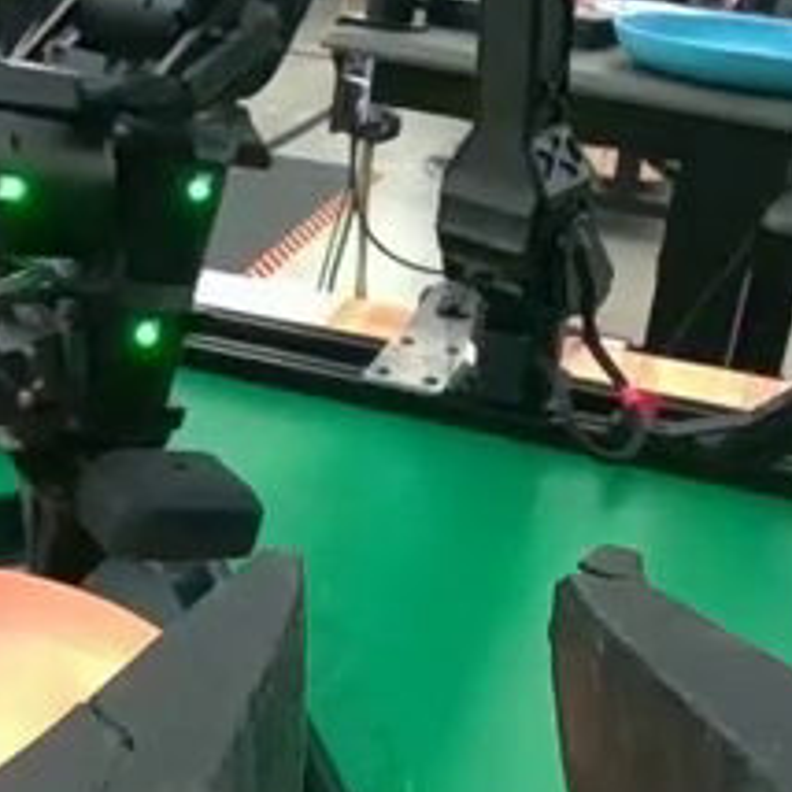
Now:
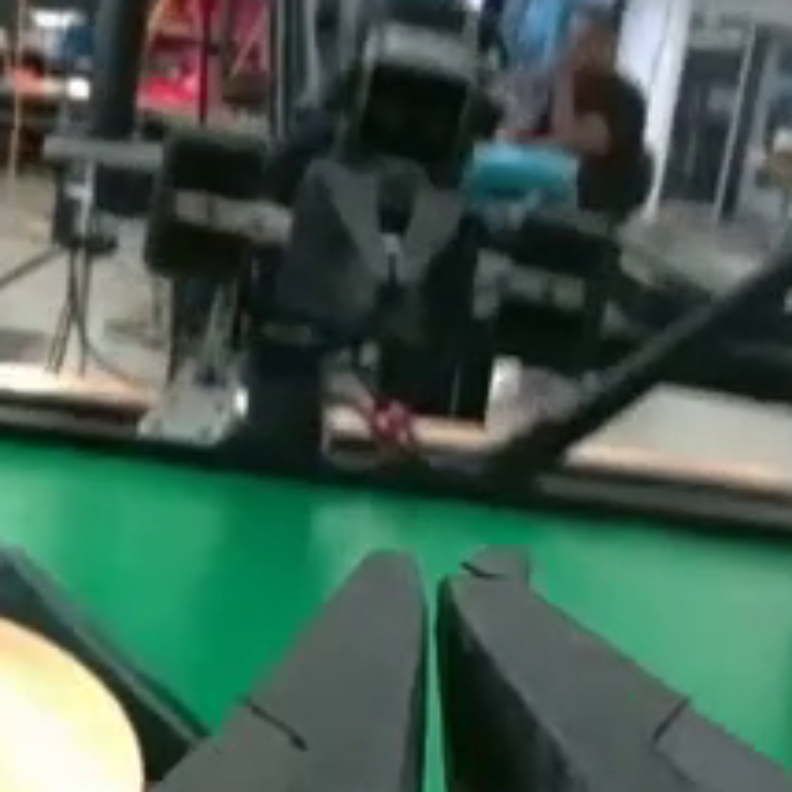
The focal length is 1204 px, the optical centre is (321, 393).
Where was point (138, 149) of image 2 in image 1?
[419, 42]
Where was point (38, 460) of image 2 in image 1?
[259, 403]
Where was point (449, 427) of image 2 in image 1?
[712, 383]
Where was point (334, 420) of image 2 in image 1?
[574, 375]
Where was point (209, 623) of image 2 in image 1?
[385, 617]
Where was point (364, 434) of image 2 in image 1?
[606, 391]
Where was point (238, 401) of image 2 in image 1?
[468, 350]
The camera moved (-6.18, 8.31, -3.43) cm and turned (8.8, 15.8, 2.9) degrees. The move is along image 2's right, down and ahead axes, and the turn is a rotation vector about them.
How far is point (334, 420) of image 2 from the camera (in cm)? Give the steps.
In image 1: (574, 375)
Lens distortion: small
Corrected for the turn = (574, 375) rotated by (-8.8, -15.8, -2.9) degrees = (242, 556)
Parallax in y = 556 - 420 = 136 px
Pixels from centre = 556 - 393 = 163 px
Depth = (focal length * move down - pixels from centre * move ahead) / parallax = (1204 * 8.31 - 163 * (-3.43)) / 136 = (10005.24 - (-559.09)) / 136 = 10564.33 / 136 = 77.7 cm
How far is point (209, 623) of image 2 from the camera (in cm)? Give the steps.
In image 1: (385, 617)
Lens distortion: small
Corrected for the turn = (385, 617) rotated by (-8.8, -15.8, -2.9) degrees = (61, 829)
Parallax in y = 829 - 623 = 206 px
Pixels from centre = 829 - 393 = 436 px
Depth = (focal length * move down - pixels from centre * move ahead) / parallax = (1204 * 8.31 - 436 * (-3.43)) / 206 = (10005.24 - (-1495.48)) / 206 = 11500.72 / 206 = 55.8 cm
